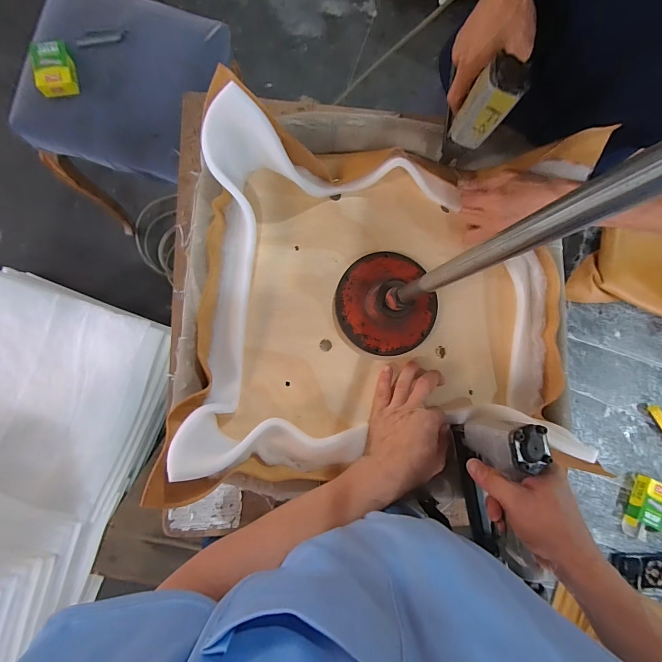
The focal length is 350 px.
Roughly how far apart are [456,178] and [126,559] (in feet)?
5.03

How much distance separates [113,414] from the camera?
105.2 centimetres

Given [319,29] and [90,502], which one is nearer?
[90,502]

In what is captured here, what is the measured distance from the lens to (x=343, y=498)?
379 millimetres

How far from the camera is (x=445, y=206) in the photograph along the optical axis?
1.689 ft

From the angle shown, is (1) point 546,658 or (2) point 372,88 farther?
(2) point 372,88

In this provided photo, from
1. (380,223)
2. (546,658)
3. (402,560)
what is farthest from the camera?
(380,223)

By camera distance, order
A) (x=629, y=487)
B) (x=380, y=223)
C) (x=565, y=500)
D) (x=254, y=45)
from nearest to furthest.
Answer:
(x=565, y=500)
(x=380, y=223)
(x=629, y=487)
(x=254, y=45)

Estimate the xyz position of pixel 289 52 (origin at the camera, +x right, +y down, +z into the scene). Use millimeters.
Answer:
(-196, -1328, 1663)

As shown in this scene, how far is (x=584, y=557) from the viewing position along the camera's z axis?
0.32 meters

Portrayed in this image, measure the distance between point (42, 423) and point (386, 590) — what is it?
4.114ft

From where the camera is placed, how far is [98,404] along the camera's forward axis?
104.9 cm

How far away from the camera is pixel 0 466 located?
1.06 meters

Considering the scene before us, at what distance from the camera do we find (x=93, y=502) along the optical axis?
3.409 ft

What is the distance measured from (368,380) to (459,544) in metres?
0.23

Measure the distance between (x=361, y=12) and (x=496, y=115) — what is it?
175.7 cm

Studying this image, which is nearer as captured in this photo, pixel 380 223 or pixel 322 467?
pixel 322 467

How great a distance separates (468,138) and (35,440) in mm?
1394

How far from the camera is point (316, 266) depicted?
1.632ft

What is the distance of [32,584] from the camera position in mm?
787

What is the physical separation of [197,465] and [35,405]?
1.03 m

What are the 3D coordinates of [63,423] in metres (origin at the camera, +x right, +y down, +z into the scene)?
(-0.816, 0.281, 1.061)

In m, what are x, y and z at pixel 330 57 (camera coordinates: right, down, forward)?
(-0.004, -1.337, 1.704)
